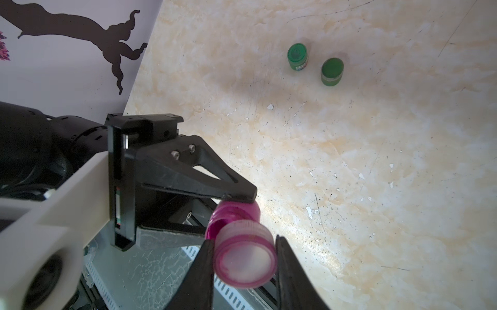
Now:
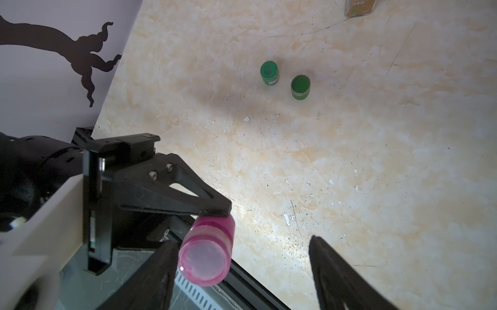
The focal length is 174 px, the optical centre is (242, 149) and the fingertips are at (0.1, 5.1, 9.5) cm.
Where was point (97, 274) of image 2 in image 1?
[123, 250]
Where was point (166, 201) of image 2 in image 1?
[188, 182]
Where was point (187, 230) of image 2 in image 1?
[209, 215]
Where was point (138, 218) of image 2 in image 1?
[161, 198]
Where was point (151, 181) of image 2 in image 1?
[173, 161]
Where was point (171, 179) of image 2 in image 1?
[194, 161]
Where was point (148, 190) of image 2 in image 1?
[170, 169]
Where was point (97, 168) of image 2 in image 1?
[121, 145]
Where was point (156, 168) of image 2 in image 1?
[179, 148]
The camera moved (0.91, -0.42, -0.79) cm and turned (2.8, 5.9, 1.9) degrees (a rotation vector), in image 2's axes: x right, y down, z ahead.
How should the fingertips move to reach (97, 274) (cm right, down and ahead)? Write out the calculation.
Match in image 1: (123, 250)
Lens distortion: small
Without the rotation = (123, 250) rotated by (-2.8, -5.9, -1.9) degrees = (94, 275)
Shift in x = 94 - 97 = -3 px, too small to triangulate
Estimated depth ≈ 13.5 cm
Right of the camera ≈ -11.2 cm
Down from the camera ≈ 9.1 cm
From the fingertips = (right, down, depth) - fingertips = (-11.2, 9.1, 13.5) - (0.1, 5.1, 9.5) = (-11.3, 4.0, 4.0) cm
Would the fingertips close on that exact spot? no
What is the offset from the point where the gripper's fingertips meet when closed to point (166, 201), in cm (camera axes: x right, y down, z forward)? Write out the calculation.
Match in image 1: (188, 182)
Lens distortion: small
Without the rotation = (188, 182) rotated by (-2.8, -5.9, -1.9) degrees = (168, 195)
Shift in y = 195 - 201 = -6 px, too small to triangulate
Estimated depth ≈ 12.0 cm
Right of the camera ≈ -5.2 cm
Down from the camera ≈ 3.4 cm
From the fingertips = (right, down, depth) - fingertips = (-5.2, 3.4, 12.0) - (0.1, 5.1, 9.5) = (-5.3, -1.7, 2.5) cm
Would the fingertips close on that exact spot? no
